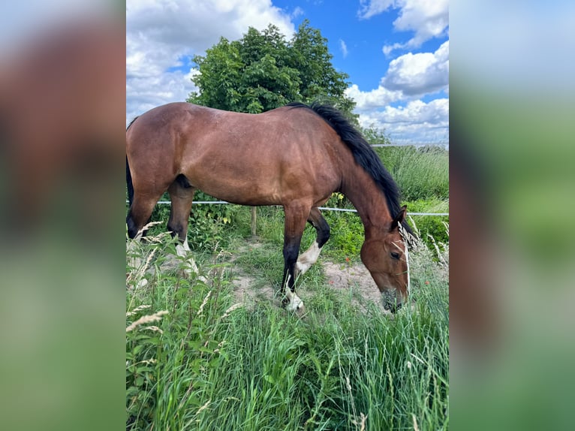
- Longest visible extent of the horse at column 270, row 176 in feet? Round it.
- 7 ft.
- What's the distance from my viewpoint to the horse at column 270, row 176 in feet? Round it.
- 9 ft.
